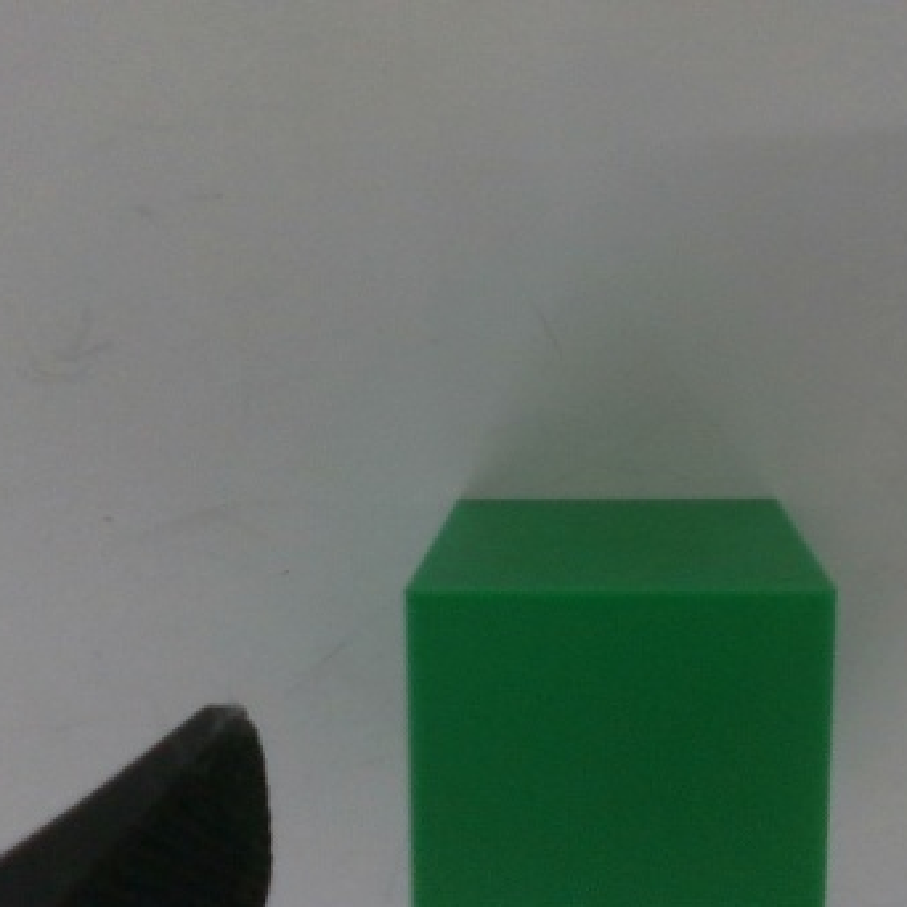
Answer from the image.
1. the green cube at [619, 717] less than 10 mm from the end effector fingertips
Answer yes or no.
no
